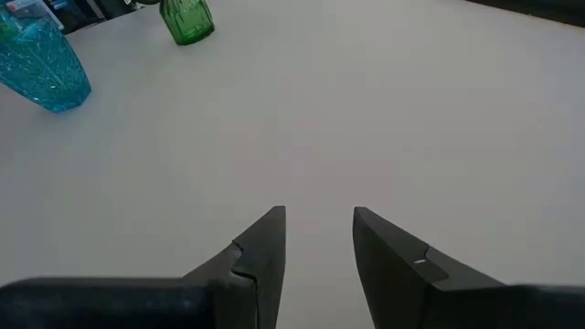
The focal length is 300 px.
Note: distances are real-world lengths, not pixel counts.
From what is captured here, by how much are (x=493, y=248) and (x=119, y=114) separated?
1.208ft

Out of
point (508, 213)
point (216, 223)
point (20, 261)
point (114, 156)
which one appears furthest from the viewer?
point (114, 156)

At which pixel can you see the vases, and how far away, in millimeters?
(187,21), 404 millimeters

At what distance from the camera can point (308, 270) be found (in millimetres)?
157

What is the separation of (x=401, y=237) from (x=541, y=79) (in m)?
0.212

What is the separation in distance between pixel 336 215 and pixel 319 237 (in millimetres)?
17

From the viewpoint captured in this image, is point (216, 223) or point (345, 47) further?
point (345, 47)

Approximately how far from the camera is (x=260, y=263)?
0.063 m

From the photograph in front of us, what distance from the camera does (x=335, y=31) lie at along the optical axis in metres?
0.340

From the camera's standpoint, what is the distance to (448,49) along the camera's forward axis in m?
0.261

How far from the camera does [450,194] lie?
16.6 cm

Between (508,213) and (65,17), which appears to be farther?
(65,17)

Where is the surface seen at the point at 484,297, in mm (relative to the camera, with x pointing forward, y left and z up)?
(44, -29, -20)

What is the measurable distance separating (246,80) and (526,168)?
0.833 ft

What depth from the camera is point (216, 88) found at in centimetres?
32.1

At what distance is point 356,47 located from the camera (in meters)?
0.303

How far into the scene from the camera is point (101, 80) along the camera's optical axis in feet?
1.348

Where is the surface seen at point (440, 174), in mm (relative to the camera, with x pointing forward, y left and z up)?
(178, -88, -5)
